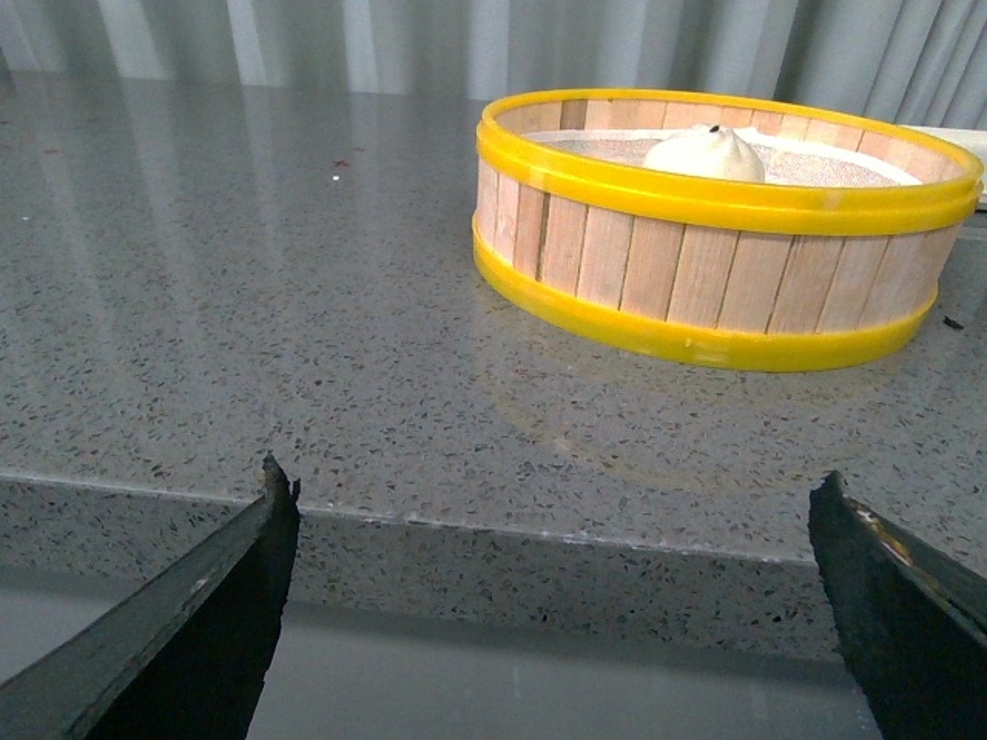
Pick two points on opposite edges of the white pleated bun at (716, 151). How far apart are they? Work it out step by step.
Physical span: about 4.6 cm
Endpoints: (655, 145), (757, 156)
Span in pixels = sqrt((757 - 655)^2 + (156 - 145)^2) = 103 px
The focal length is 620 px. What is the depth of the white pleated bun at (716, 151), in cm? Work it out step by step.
Distance = focal length * physical span / span in pixels = 620 * 4.6 / 103 = 27.7 cm
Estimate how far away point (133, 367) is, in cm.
21.3
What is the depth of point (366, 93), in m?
0.756
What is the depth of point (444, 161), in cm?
47.9
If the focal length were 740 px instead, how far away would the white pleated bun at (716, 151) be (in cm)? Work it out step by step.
Distance = focal length * physical span / span in pixels = 740 * 4.6 / 103 = 33.0 cm
